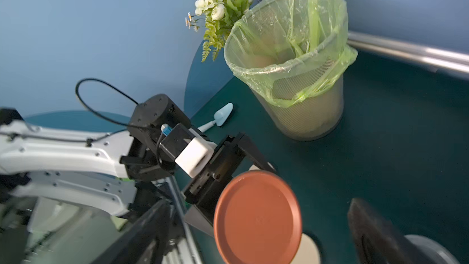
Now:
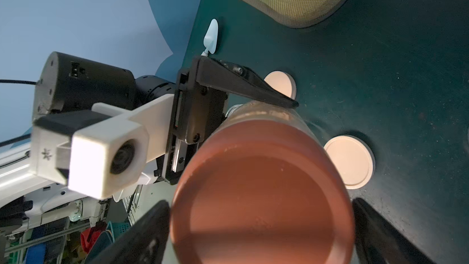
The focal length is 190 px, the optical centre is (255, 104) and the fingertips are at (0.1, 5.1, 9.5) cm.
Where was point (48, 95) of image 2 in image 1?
[152, 115]
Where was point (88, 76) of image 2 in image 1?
[174, 114]
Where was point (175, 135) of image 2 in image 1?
[206, 168]
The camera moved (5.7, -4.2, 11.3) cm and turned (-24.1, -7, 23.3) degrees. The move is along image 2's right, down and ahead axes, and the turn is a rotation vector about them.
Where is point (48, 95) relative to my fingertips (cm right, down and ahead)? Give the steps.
Same point in image 1: (152, 115)
Lens distortion: small
Without the rotation = (152, 115) rotated by (24.1, 7, -23.3) degrees = (174, 71)
Shift in x = 174 - 48 = 126 px
Pixels from centre = 174 - 255 = -81 px
Depth = (focal length × move right - pixels from centre × move ahead) / shift = (190 × 5.7 - (-81) × 11.3) / 126 = (1083 - (-915.3)) / 126 = 1998.3 / 126 = 15.9 cm
Right of the camera = (x - centre x) × depth / focal length = (48 - 255) × 15.9 / 190 = -17.3 cm
Down from the camera = (y - centre y) × depth / focal length = (95 - 104) × 15.9 / 190 = -0.8 cm
From the fingertips = (right, down, depth) - fingertips = (-17.3, -0.8, 15.9) - (0.1, 5.1, 9.5) = (-17.4, -5.9, 6.4) cm
Between the fingers? no
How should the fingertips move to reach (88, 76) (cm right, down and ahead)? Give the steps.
Same point in image 1: (174, 114)
Lens distortion: small
Without the rotation = (174, 114) rotated by (24.1, 7, -23.3) degrees = (192, 62)
Shift in x = 192 - 88 = 104 px
Pixels from centre = 192 - 255 = -63 px
Depth = (focal length × move right - pixels from centre × move ahead) / shift = (190 × 5.7 - (-63) × 11.3) / 104 = (1083 - (-711.9)) / 104 = 1794.9 / 104 = 17.3 cm
Right of the camera ≈ -15.2 cm
Down from the camera ≈ -2.3 cm
From the fingertips = (right, down, depth) - fingertips = (-15.2, -2.3, 17.3) - (0.1, 5.1, 9.5) = (-15.3, -7.4, 7.8) cm
Between the fingers? no
